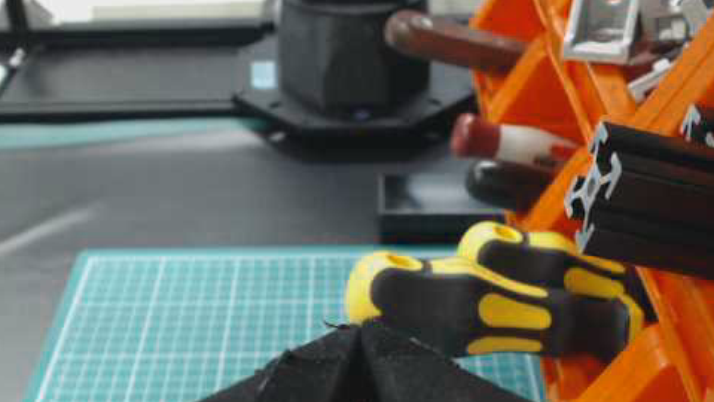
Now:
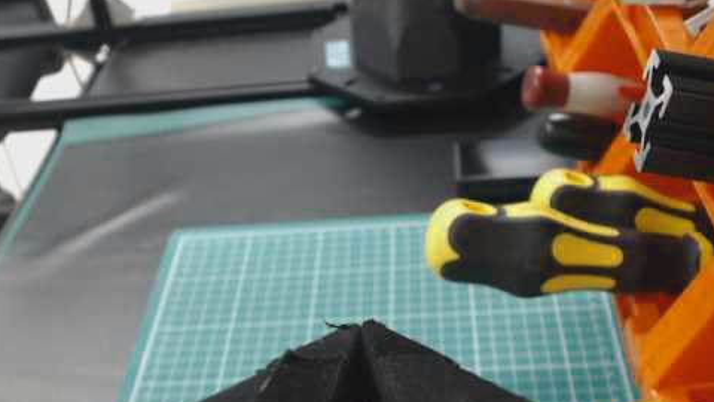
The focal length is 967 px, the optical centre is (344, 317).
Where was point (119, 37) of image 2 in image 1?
[35, 42]
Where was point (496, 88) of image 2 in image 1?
[423, 121]
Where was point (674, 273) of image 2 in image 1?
[603, 338]
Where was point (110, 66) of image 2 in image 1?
[25, 71]
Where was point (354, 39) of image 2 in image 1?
[281, 61]
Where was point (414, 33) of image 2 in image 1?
[342, 59]
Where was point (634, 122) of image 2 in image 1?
[576, 198]
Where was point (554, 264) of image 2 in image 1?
[480, 325]
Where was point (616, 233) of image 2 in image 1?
[545, 293]
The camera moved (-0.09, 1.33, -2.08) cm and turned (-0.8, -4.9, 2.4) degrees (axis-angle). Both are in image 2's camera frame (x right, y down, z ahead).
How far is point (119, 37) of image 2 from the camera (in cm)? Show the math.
In image 1: (35, 42)
Lens distortion: small
Corrected for the turn = (35, 42) rotated by (0.8, 4.9, -2.4) degrees = (112, 45)
Shift in y = 45 - 37 = 8 px, too small to triangulate
Depth ≈ 91.4 cm
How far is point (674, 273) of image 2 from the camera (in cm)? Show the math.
In image 1: (603, 338)
Lens distortion: small
Corrected for the turn = (603, 338) rotated by (0.8, 4.9, -2.4) degrees = (694, 312)
Shift in y = 312 - 273 = 39 px
Pixels from centre = 312 - 317 = -5 px
Depth = (focal length * move down - pixels from centre * move ahead) / shift = (967 * 1.33 - (-5) * (-2.08)) / 39 = (1286.11 - 10.4) / 39 = 1275.71 / 39 = 32.7 cm
